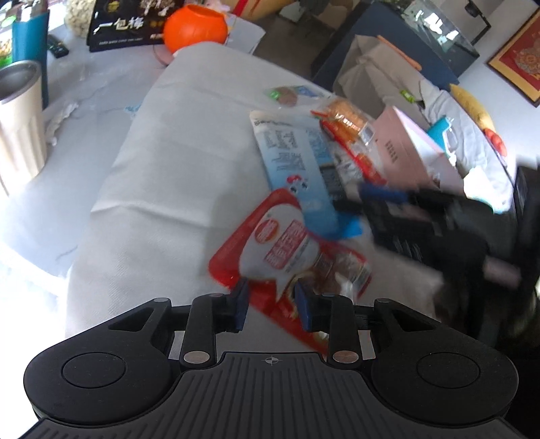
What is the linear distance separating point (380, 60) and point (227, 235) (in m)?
1.780

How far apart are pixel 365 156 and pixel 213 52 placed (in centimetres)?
28.6

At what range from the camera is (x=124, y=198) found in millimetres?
163

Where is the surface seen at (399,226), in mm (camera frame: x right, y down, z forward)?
(80, 2, 143)

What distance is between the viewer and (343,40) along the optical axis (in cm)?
148.6

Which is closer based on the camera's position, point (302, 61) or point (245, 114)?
point (245, 114)

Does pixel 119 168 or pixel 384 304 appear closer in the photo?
pixel 384 304

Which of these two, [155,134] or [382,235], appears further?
[155,134]

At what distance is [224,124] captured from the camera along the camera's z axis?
9.83 inches

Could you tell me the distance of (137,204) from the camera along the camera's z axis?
0.164 meters

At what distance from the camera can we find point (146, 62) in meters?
0.419

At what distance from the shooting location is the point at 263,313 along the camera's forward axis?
0.168m

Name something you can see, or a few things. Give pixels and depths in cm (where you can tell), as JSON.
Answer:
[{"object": "pink box", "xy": [405, 145], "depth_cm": 34.9}, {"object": "orange cracker pack", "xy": [348, 125], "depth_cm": 35.7}, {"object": "white cloth", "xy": [176, 142], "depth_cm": 20.8}, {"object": "small clear pack", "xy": [287, 95]}]

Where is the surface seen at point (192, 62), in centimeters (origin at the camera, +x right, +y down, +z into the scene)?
(-10.9, -22.3, 29.0)

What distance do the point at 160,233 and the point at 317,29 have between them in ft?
11.812

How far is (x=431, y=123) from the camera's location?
4.641ft

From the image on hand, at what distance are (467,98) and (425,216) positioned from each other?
179.1 cm

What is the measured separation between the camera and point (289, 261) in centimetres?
18.0
